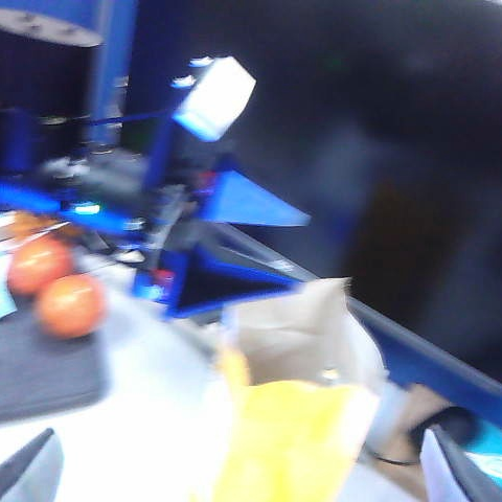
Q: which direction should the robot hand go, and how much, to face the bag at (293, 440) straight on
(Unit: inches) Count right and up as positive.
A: [0.4, -8.3]
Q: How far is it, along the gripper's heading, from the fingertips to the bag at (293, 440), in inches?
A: 6.1
